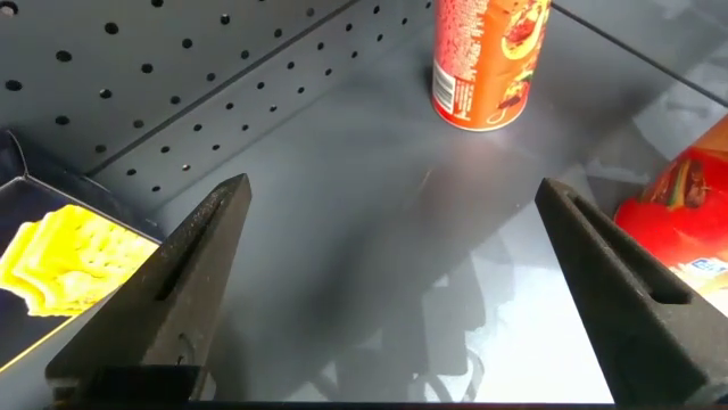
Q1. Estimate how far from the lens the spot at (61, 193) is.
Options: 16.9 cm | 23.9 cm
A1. 16.9 cm

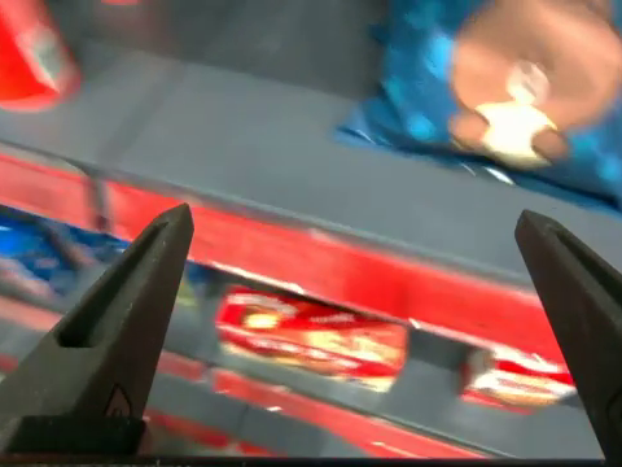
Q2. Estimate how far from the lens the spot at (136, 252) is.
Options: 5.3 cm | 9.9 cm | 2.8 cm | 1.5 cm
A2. 9.9 cm

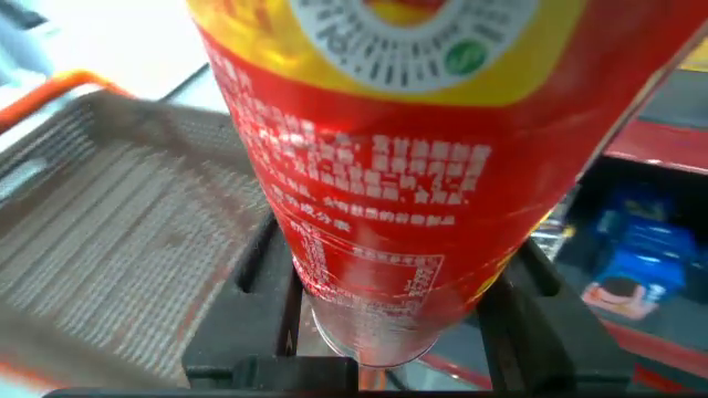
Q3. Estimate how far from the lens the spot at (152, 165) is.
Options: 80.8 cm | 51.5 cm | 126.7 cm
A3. 51.5 cm

